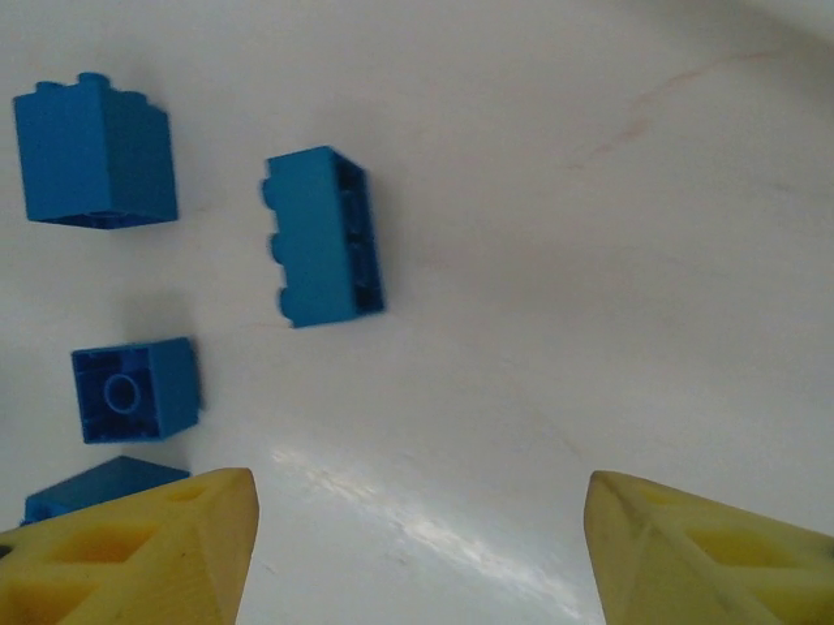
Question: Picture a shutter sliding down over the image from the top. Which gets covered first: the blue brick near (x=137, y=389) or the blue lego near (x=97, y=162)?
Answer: the blue lego

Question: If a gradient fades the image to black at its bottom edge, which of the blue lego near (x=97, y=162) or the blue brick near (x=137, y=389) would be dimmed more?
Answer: the blue brick

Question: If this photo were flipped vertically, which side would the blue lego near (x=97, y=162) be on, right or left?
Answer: left

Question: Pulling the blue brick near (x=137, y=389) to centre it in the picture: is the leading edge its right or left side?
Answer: right

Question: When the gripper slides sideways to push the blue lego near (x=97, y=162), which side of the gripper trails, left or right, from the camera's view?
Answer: right

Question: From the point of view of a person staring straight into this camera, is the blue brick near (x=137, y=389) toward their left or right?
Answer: right

